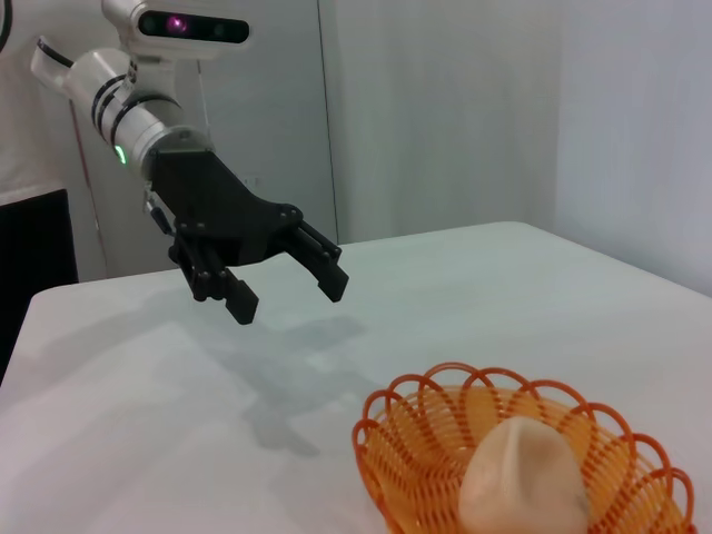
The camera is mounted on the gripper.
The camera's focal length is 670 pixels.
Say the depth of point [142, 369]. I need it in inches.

Around 21.3 inches

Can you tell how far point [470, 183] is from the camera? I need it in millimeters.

Around 1361 millimeters

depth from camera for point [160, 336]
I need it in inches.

Around 23.6 inches

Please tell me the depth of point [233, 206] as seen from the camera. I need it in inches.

Around 16.2 inches

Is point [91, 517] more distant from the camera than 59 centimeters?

No

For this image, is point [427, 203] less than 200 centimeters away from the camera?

Yes

